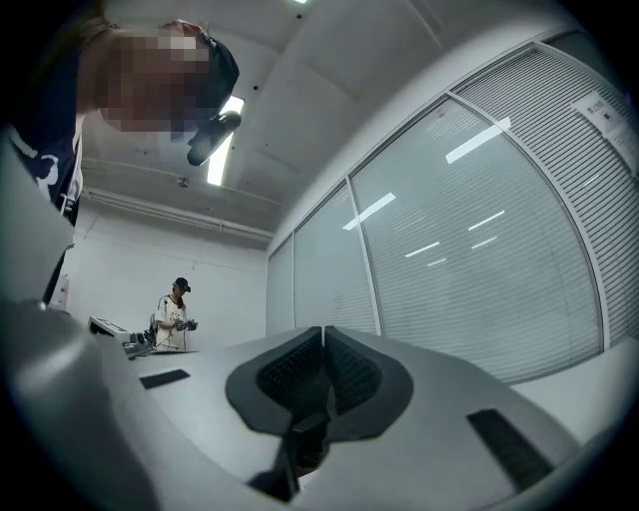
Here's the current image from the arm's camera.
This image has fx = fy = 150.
**Question:** Which is closest to the camera between the point at (314, 229) and the point at (240, 230)?
[A] the point at (240, 230)
[B] the point at (314, 229)
**Answer:** [B]

**Question:** whether the point at (442, 238) is farther from the viewer than the point at (322, 277)
[A] Yes
[B] No
**Answer:** [B]

**Question:** Distance of the point at (274, 204) from camera < 2 meters?
[A] Yes
[B] No
**Answer:** [B]

